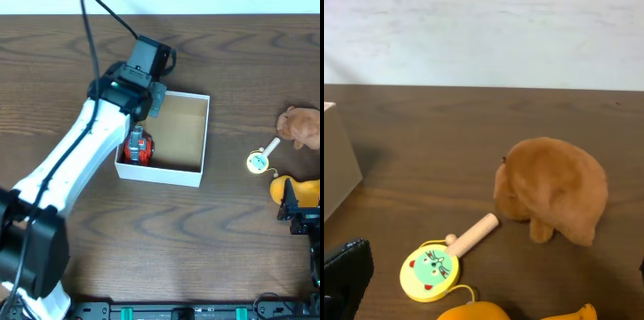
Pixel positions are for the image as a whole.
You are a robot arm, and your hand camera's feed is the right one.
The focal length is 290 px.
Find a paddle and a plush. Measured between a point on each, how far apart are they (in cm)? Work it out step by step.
Paddle: at (433, 268), depth ≈ 24.2 cm
Plush: at (553, 189), depth ≈ 24.5 cm
Difference across the image ≈ 12.2 cm
Depth difference = 24.5 - 24.2 = 0.3 cm
Distance = sqrt(difference across the image^2 + depth difference^2) = sqrt(12.2^2 + 0.3^2) = 12.2 cm
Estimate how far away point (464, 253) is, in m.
0.27
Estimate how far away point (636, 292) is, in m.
0.24
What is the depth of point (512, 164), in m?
0.27
